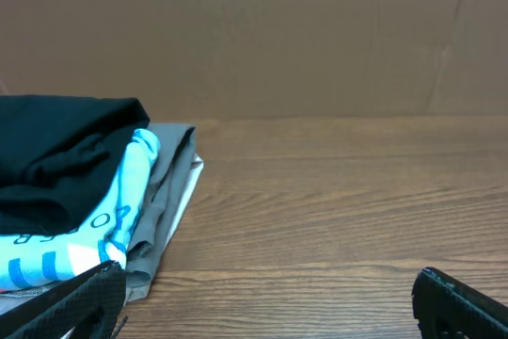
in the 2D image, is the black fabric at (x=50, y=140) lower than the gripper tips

No.

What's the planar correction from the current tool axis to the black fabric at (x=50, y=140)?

Left 198 mm, then down 23 mm.

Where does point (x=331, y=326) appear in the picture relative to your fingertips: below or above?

Below.

